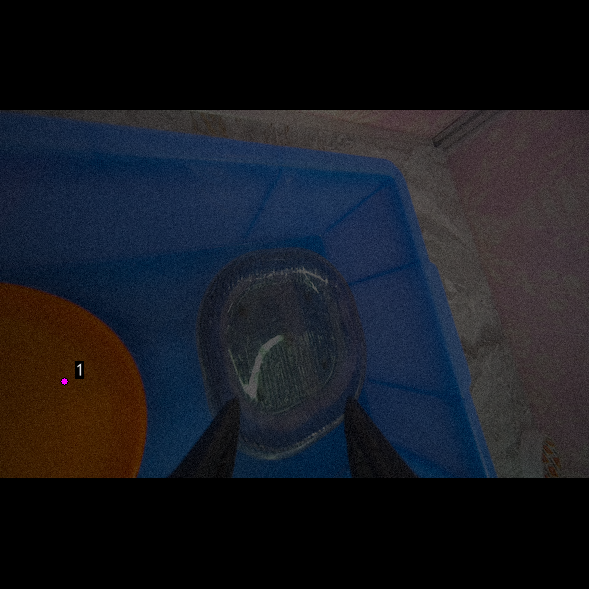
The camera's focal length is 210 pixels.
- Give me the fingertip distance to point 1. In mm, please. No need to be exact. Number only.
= 122
